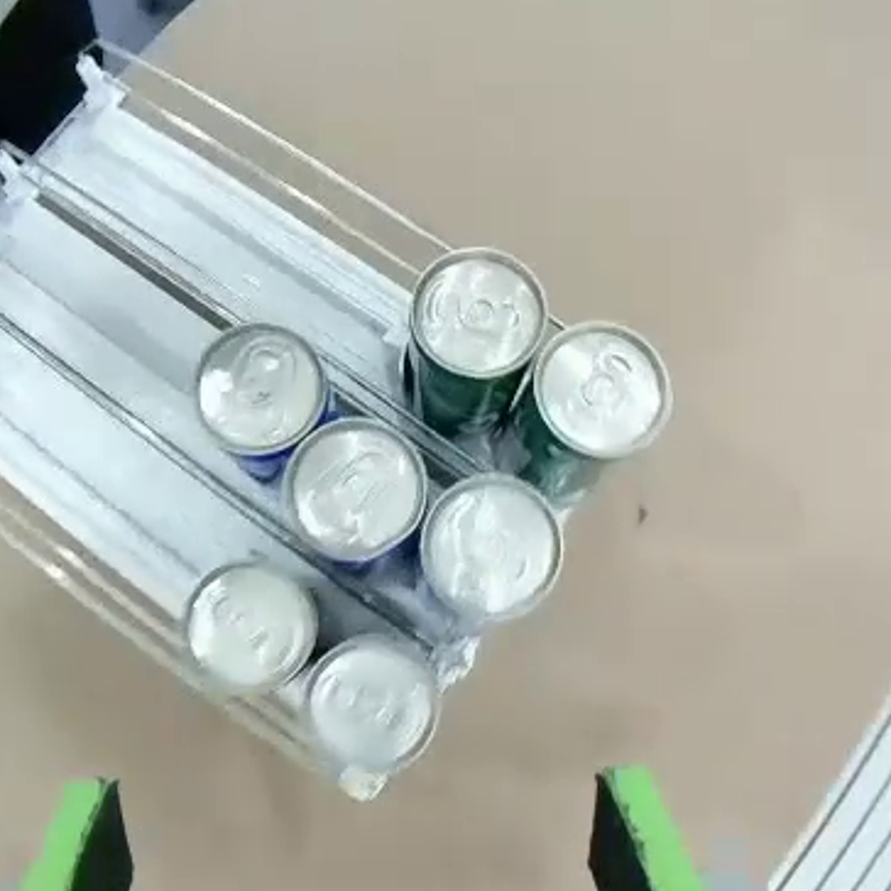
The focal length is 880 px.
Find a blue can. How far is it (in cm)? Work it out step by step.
Location: (353, 490)
Edge pixels: (341, 565), (370, 418)
Size in the image = √((370 - 341)² + (565 - 418)²) = 150 px
True size ≈ 5.4 cm
Distance = focal length × true size / size in the image = 880 × 5.4 / 150 = 31.7 cm
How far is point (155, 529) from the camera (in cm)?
45.6
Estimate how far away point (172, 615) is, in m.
0.450
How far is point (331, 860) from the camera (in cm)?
44.1
